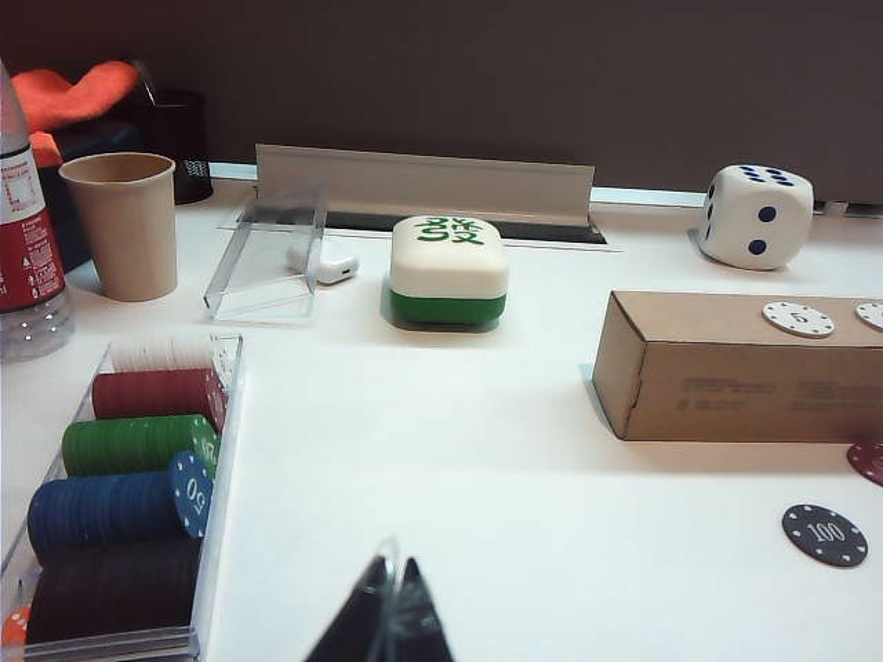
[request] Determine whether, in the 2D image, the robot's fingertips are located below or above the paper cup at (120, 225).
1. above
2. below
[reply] 2.
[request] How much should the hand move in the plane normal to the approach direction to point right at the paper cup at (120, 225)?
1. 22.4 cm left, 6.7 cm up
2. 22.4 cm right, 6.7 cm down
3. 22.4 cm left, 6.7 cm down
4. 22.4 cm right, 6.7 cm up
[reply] 3.
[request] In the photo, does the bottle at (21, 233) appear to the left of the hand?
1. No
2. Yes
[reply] 2.
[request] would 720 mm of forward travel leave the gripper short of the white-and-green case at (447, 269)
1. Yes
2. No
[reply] 2.
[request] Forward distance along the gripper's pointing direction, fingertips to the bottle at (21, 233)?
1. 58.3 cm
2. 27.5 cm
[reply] 2.
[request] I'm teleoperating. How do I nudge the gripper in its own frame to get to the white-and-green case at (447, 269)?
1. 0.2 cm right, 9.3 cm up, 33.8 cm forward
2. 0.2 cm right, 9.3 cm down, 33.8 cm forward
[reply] 2.
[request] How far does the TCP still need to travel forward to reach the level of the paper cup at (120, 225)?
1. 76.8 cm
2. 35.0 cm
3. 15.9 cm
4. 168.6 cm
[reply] 2.
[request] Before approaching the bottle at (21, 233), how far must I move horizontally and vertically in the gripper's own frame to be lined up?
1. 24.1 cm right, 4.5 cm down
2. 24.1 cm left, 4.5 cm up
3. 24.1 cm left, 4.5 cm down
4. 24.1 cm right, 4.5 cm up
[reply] 3.
